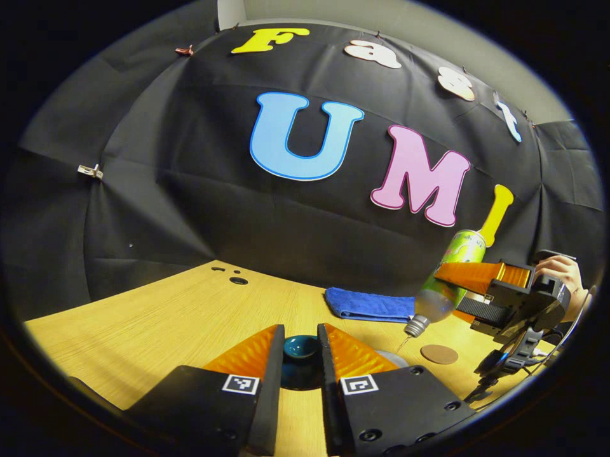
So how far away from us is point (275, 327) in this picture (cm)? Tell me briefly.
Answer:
About 13.1 cm.
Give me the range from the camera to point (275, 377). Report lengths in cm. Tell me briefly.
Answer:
About 6.9 cm.
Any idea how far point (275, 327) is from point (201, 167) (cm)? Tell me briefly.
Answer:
Close to 58.5 cm.
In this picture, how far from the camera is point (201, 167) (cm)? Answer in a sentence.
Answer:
Point (201, 167) sits about 54.0 cm away.
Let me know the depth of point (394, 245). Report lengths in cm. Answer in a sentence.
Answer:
The depth is 59.5 cm.
